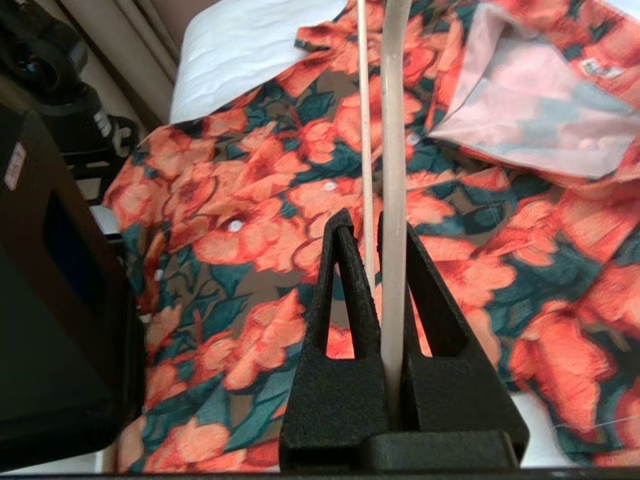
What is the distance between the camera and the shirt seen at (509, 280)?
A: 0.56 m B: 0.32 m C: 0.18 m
B: 0.32 m

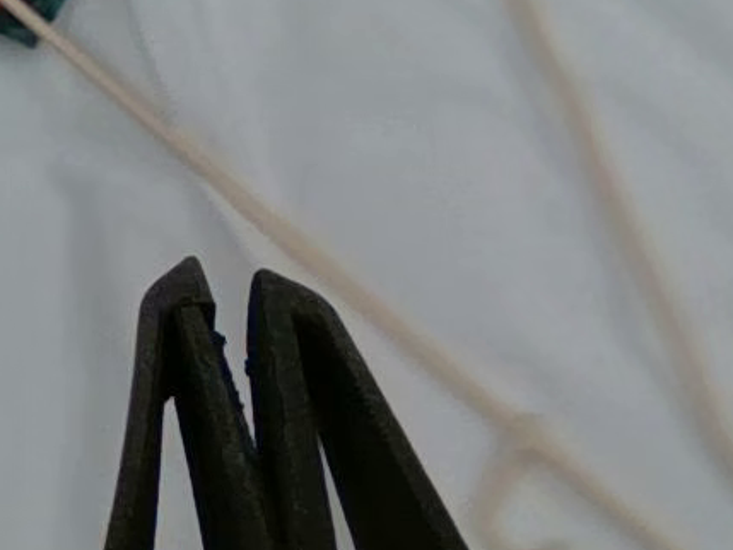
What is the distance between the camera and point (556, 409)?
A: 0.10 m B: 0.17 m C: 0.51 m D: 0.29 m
D: 0.29 m

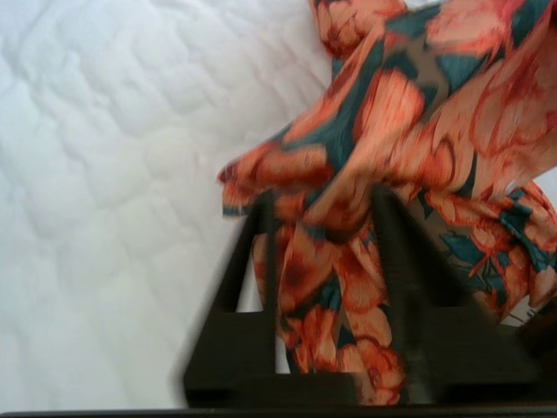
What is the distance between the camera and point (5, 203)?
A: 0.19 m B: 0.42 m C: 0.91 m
B: 0.42 m

